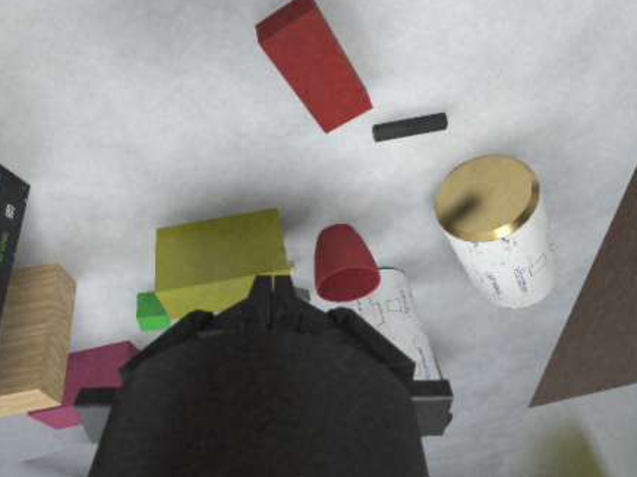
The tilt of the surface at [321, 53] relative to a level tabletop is 0 degrees.
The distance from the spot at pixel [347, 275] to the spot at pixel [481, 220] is 12 cm.
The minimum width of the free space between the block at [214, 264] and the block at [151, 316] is 4 cm.
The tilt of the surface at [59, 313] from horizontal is 90 degrees.
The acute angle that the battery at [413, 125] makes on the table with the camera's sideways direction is 5 degrees.
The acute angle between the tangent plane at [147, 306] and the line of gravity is 0 degrees.
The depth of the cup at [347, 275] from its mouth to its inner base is 4 cm.
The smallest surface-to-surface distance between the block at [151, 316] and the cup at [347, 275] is 12 cm.
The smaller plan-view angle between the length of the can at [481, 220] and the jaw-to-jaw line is 61 degrees.
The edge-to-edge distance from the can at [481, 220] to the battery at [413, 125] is 4 cm.
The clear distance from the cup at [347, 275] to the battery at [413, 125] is 8 cm.
